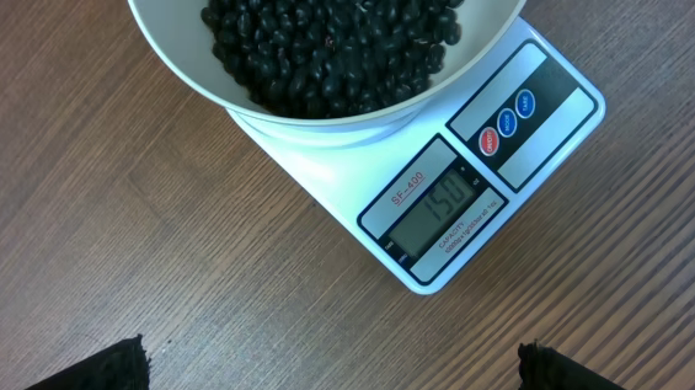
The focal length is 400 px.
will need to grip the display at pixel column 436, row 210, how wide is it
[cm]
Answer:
2.2 centimeters
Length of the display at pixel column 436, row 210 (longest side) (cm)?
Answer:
5.1 centimeters
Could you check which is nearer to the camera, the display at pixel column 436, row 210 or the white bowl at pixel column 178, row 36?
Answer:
the white bowl
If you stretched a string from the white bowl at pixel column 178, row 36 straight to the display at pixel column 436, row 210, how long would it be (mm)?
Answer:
154 millimeters
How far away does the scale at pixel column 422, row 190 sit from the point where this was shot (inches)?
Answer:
8.8 inches
